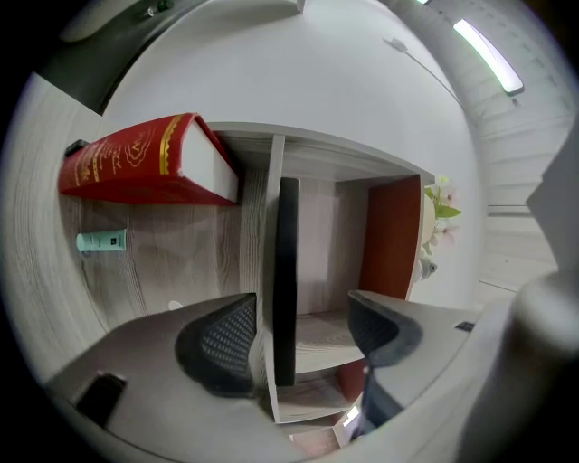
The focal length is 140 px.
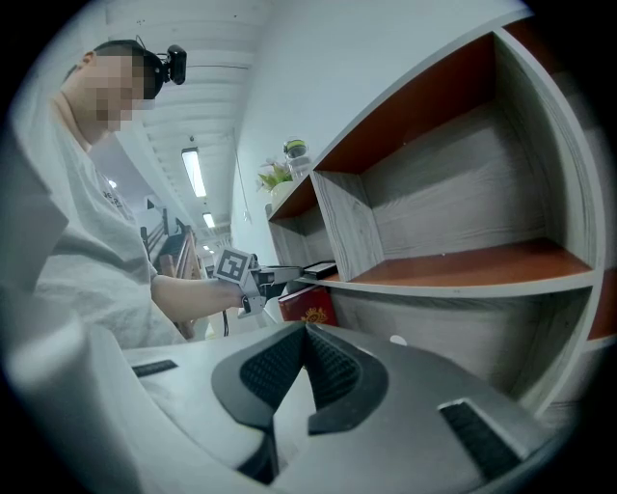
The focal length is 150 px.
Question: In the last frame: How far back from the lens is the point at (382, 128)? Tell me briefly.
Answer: The point at (382, 128) sits about 6.1 inches away.

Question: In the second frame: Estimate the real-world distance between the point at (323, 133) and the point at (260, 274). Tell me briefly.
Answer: Somewhere around 16.1 inches.

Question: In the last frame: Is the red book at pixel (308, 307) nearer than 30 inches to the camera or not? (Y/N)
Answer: Y.

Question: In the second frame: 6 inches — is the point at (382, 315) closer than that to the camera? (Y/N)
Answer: N.

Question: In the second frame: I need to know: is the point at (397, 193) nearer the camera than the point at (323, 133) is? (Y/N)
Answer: Y.

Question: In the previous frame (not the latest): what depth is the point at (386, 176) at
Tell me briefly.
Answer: It's roughly 7.4 inches from the lens.

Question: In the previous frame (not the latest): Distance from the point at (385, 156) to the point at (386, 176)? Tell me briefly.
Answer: Estimated: 2.6 inches.

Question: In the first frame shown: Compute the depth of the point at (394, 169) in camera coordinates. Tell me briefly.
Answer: I'd estimate 6.2 inches.

